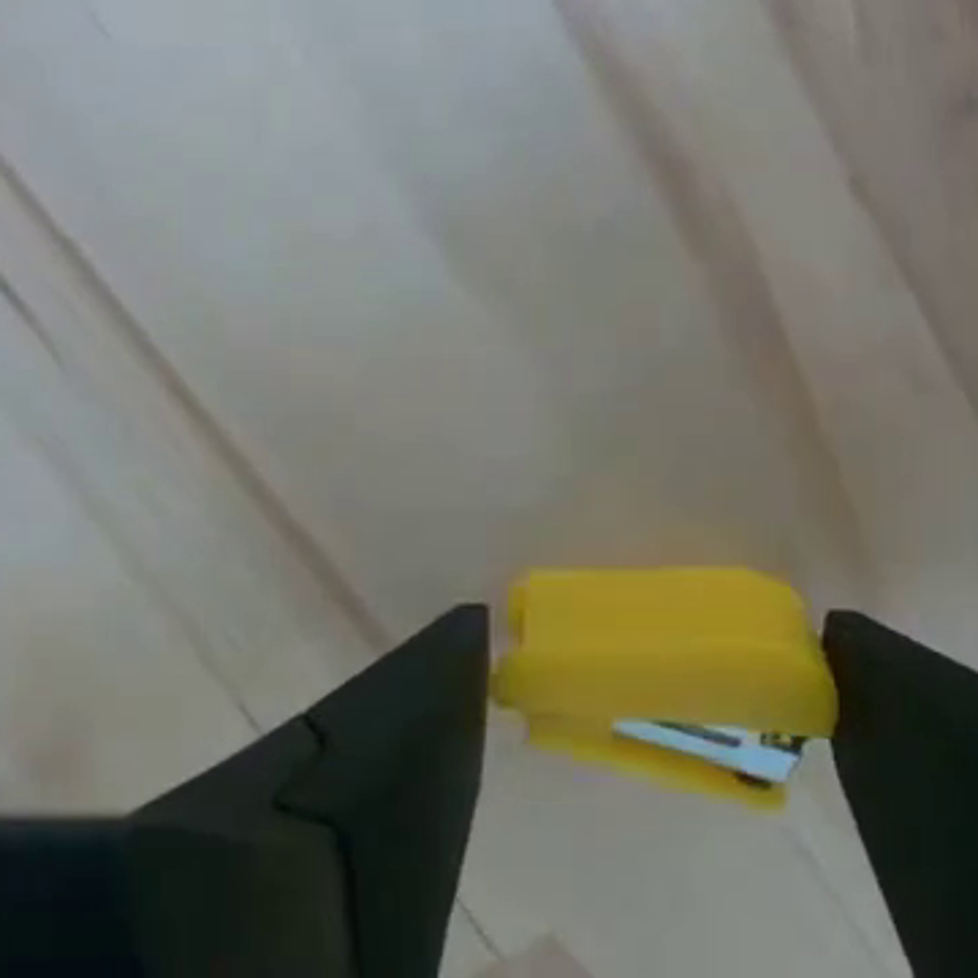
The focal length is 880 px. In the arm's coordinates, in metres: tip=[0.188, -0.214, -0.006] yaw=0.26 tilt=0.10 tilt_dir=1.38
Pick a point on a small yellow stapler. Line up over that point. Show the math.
Small yellow stapler: pixel (661, 653)
Going straight down, the gripper lands at: (658, 644)
Error right in the image ≈ -0.003 m
Error up in the image ≈ 0.008 m
Image right, in the arm's axes = (cos(yaw), sin(yaw)) = (cos(0.26), sin(0.26)) = (0.966, 0.257)
Image up, in the arm's axes = (-sin(yaw), cos(yaw)) = (-0.257, 0.966)
Move = error right × image right + error up × image up = -0.003 × (0.966, 0.257) + 0.008 × (-0.257, 0.966) = (-0.005, 0.007) m
Goal = tip + move = (0.188, -0.214) + (-0.005, 0.007) = (0.183, -0.207) m
Length of the move = √((-0.005)² + 0.007²) = 0.009 m
Lined up before moving (within 0.02 m)? 0.009 < 0.02, so yes
